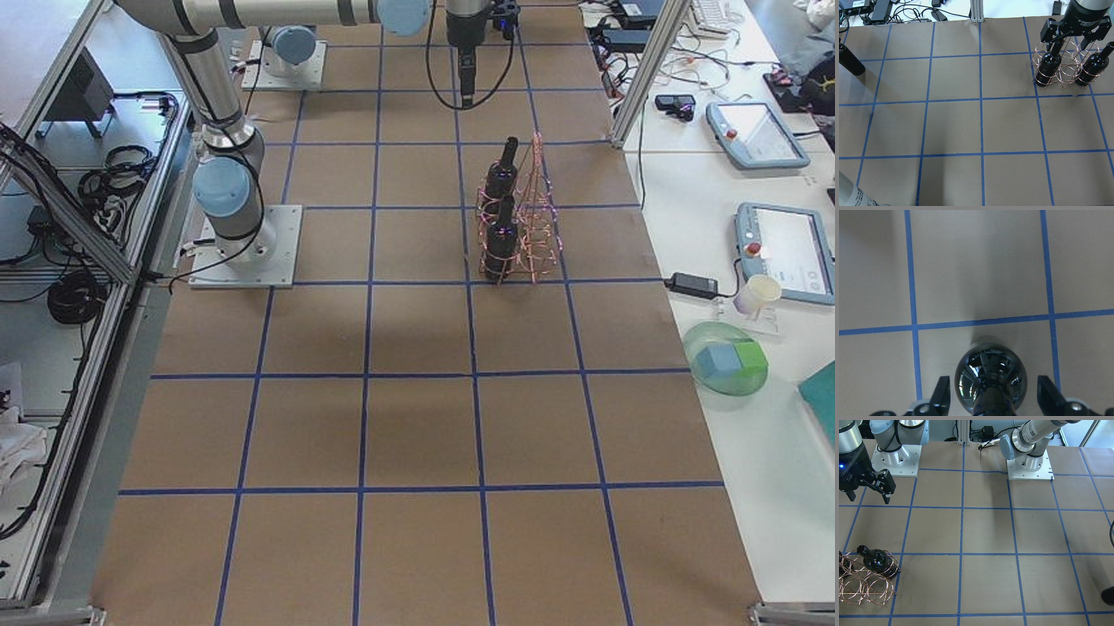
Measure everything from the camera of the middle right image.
I'd like to know which is nearer the camera: the counter at 976,275 or the wine at 990,375.
The wine, by the look of it.
Quick check: how far is the wine at 990,375 from the counter at 976,275?
Straight line: 20.7 cm.
Point 1086,357 from point 921,324, distance?
Around 29.2 cm.
what is distance of point 1079,296 to the camera
Depth: 34.3 cm.
Tell me the distance from the camera to point 1086,357.
Point 1086,357 sits about 34.0 cm away.
Please tell me the depth of point 1027,345 as seen from the camera.
Depth: 34.4 cm.
Point 921,324 is how far from the camera?
Depth: 35.2 cm.
